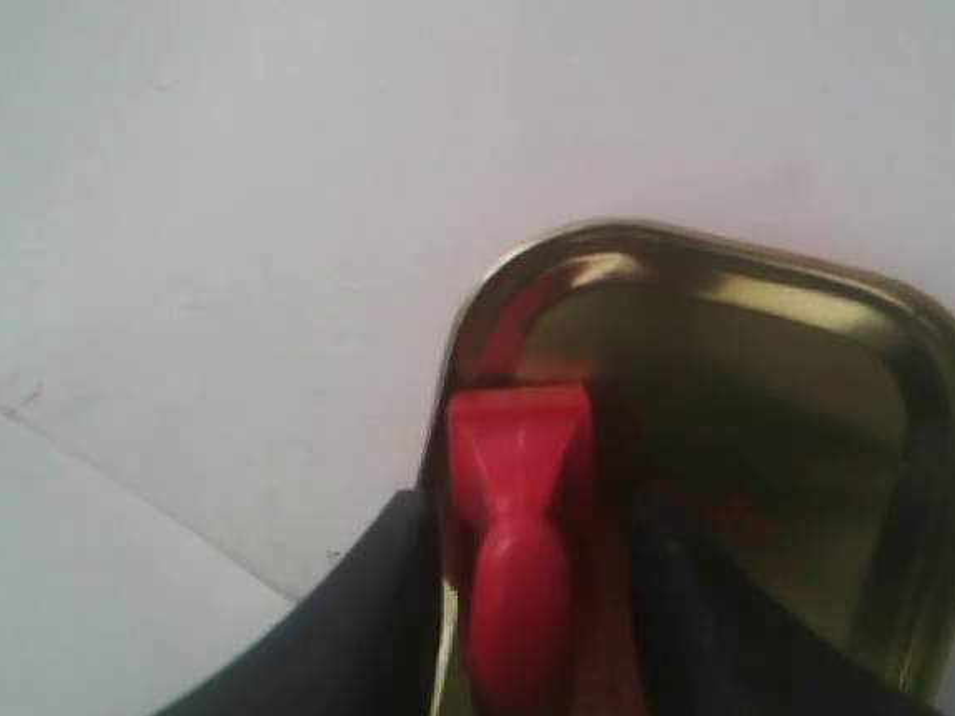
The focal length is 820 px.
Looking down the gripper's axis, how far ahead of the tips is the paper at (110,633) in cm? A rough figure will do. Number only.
2
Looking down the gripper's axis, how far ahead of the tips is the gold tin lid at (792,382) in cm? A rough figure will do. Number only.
2
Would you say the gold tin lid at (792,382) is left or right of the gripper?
right
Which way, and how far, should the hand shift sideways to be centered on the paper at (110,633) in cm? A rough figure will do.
left 8
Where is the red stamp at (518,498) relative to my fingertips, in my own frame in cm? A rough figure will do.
left 0; up 2; back 1
